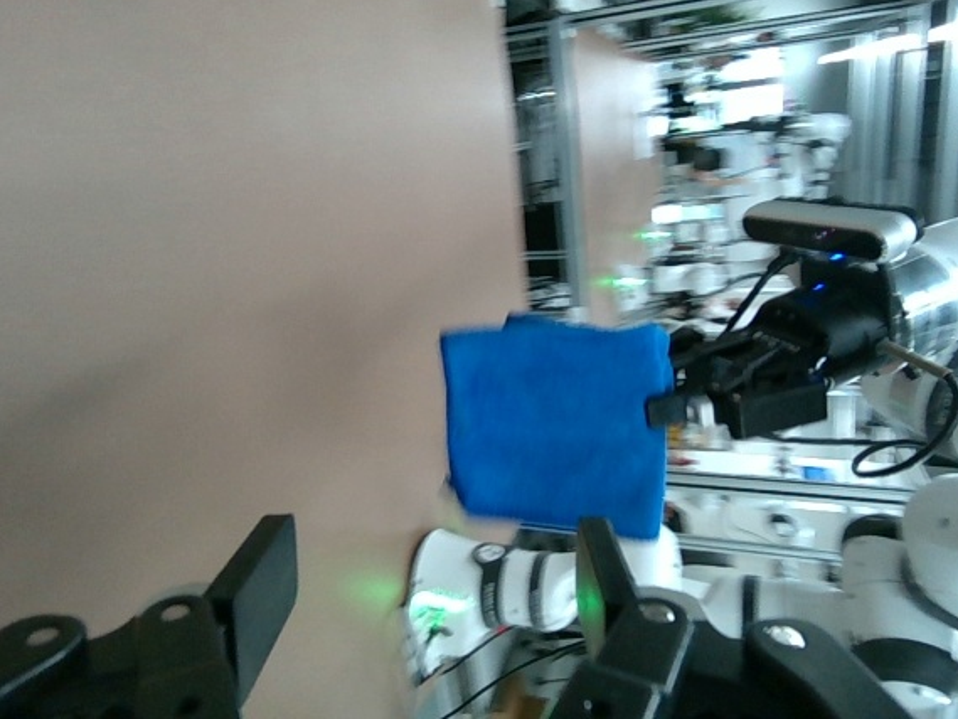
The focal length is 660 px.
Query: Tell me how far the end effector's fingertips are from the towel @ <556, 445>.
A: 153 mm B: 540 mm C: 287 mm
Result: C
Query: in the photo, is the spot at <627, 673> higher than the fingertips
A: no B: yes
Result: A
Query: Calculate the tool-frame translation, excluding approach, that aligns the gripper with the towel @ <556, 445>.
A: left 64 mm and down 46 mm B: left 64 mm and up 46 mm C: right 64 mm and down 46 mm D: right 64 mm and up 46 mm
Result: C
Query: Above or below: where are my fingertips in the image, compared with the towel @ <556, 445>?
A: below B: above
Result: A
